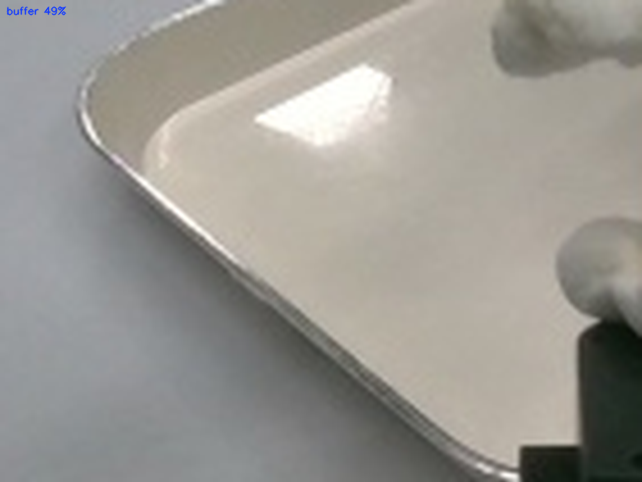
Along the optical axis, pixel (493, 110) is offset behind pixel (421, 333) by 1.8 inches.
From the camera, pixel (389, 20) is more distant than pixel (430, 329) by 2.9 inches.
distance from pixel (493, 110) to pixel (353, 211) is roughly 1.8 inches
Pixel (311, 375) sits 7.0 inches from the camera.
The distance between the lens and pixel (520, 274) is 7.5 inches.
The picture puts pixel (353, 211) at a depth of 8.1 inches.
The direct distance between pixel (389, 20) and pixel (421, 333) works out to 4.1 inches.
